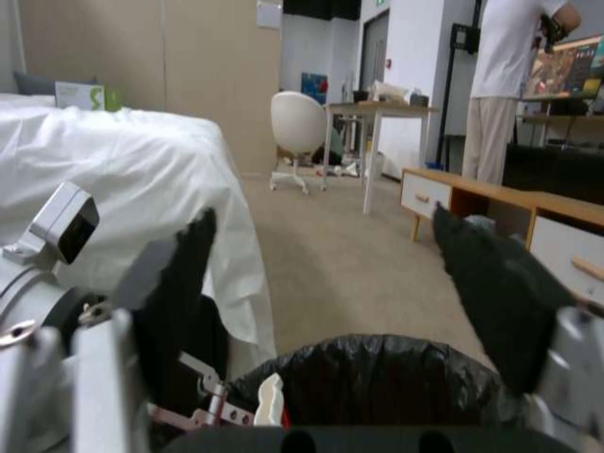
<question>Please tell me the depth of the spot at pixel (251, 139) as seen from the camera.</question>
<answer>The distance between the camera and the spot at pixel (251, 139) comes out to 12.8 feet.</answer>
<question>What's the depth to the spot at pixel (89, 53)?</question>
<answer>From where the picture was taken, the spot at pixel (89, 53) is about 10.6 feet away.</answer>
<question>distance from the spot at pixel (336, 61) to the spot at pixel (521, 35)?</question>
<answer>The distance from the spot at pixel (336, 61) to the spot at pixel (521, 35) is 14.5 feet.</answer>
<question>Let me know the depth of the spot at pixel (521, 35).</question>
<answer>The estimated depth of the spot at pixel (521, 35) from the camera is 6.6 feet.</answer>
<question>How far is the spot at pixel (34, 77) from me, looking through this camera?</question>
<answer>The estimated depth of the spot at pixel (34, 77) from the camera is 8.8 feet.</answer>
